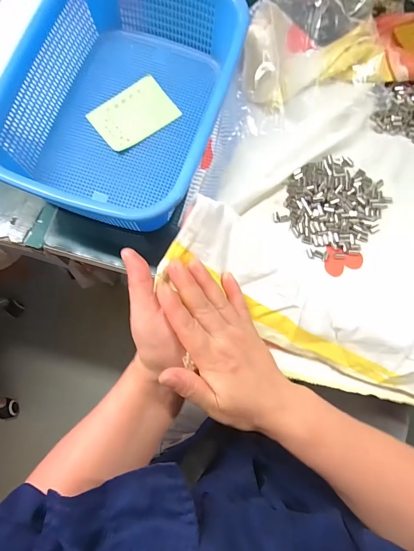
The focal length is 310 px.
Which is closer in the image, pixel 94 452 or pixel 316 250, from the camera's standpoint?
pixel 94 452

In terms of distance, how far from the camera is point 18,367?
107.1 centimetres

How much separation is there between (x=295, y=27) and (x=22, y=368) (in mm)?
1202

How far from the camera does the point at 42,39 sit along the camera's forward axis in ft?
1.158

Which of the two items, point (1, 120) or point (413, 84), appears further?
point (413, 84)

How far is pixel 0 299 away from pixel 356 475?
3.809 feet

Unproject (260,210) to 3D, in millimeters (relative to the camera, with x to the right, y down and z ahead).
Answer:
(60, -69, 368)

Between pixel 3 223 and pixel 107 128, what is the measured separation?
16.3cm

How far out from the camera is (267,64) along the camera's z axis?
386 mm

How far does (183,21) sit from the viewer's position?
0.415m

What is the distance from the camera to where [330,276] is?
1.136 ft

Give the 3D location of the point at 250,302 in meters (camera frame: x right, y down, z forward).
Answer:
(0.041, 0.028, 0.297)

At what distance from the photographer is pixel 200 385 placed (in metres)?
0.232

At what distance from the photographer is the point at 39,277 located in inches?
44.96

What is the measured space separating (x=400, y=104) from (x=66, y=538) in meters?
0.550

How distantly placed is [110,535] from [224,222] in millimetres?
254

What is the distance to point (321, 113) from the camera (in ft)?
1.329

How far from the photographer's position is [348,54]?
0.409 meters

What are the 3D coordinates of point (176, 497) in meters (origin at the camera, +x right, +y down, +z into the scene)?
(-0.020, 0.145, 0.185)

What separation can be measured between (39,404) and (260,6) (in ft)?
4.183

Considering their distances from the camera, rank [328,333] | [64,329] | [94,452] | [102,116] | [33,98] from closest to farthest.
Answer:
[94,452] → [328,333] → [33,98] → [102,116] → [64,329]

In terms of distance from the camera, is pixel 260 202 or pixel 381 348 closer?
pixel 381 348

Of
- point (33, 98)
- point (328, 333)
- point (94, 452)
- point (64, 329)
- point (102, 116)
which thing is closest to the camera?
point (94, 452)
